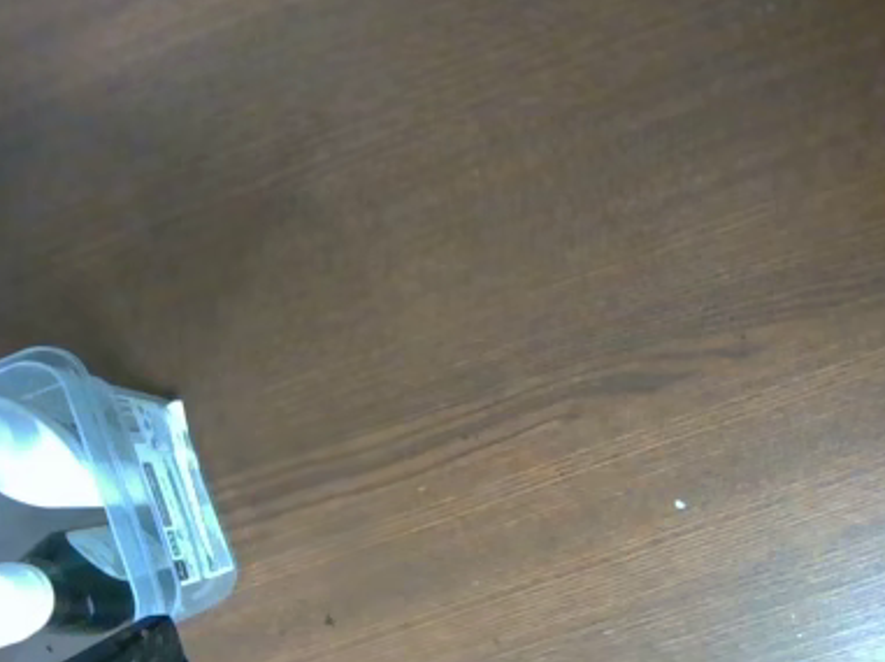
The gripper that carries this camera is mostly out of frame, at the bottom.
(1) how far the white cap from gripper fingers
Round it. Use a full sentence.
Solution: The distance separating the white cap from the fingertips is 0.29 meters.
